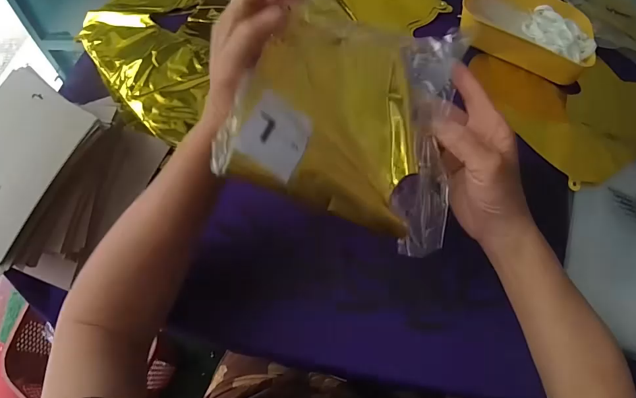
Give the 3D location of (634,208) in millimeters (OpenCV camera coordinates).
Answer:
(378, 4, 375)

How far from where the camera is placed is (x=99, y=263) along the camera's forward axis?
271 millimetres

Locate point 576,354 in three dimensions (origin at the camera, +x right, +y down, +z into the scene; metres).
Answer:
(0.207, 0.120, 0.257)

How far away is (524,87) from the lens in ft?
1.513

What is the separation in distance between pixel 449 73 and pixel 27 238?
409 mm

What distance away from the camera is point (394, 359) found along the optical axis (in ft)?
1.146

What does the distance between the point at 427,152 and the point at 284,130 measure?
0.122 metres

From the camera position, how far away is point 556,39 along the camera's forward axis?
1.411 ft

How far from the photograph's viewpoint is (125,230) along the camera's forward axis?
0.282 m

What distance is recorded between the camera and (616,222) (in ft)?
1.202

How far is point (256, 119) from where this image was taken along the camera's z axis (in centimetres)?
22.6

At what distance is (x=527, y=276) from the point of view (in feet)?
0.950

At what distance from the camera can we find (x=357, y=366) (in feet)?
1.174

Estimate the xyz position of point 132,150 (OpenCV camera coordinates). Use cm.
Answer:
(-19.9, -5.5, 40.2)
